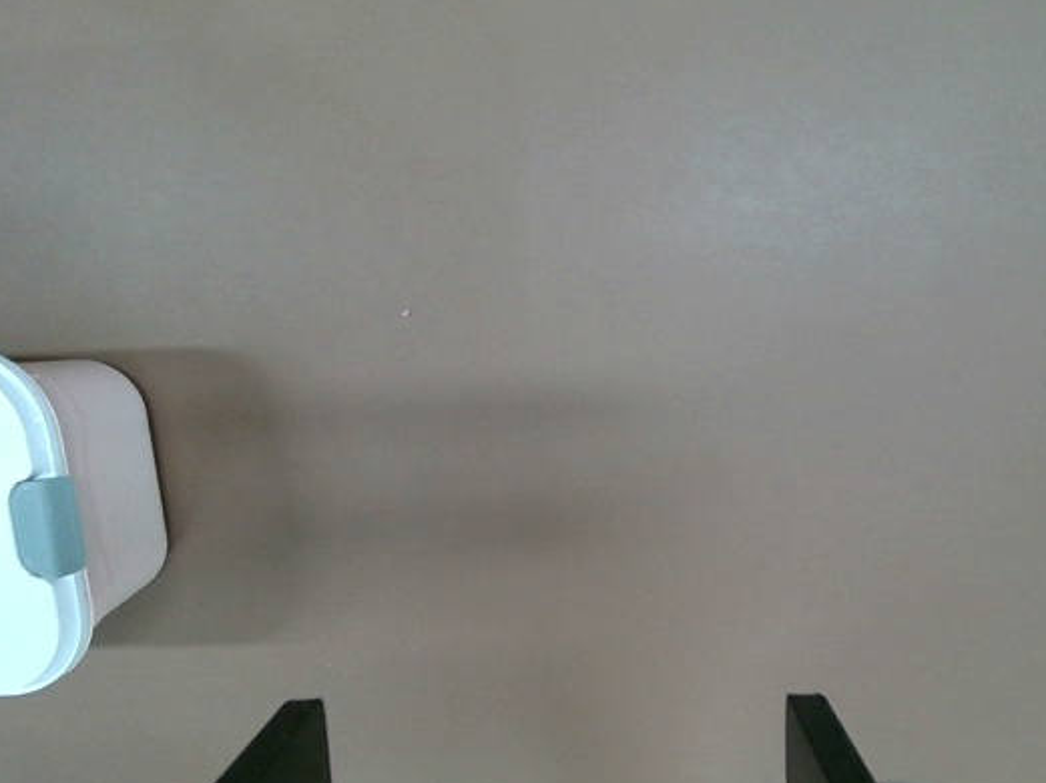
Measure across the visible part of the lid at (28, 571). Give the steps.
Physical size ~ 21.6 cm
Edges: (28, 376), (28, 691)
Size in the image = 691 - 376 = 315 px
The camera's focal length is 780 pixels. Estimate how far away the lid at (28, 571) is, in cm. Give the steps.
Distance = focal length * physical size / size in the image = 780 * 21.6 / 315 = 53.5 cm
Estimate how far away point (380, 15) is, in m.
0.57
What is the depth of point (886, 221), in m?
0.58
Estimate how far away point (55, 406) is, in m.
0.52
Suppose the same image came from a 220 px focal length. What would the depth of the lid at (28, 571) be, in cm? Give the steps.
Distance = focal length * physical size / size in the image = 220 * 21.6 / 315 = 15.1 cm
